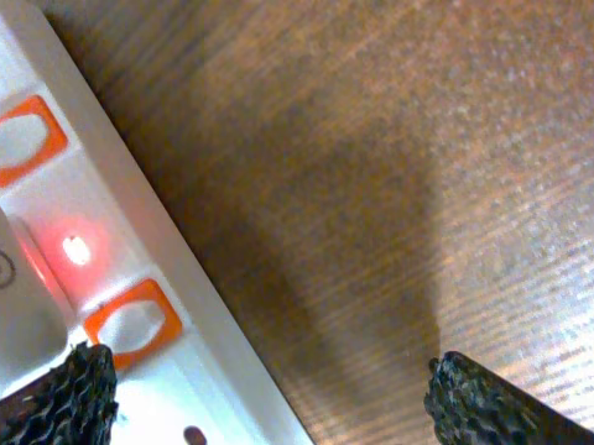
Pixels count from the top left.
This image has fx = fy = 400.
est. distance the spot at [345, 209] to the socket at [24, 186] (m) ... 0.080
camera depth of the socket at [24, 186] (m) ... 0.095
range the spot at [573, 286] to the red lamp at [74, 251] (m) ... 0.116
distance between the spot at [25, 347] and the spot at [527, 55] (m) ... 0.119
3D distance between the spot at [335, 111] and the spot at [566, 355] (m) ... 0.079
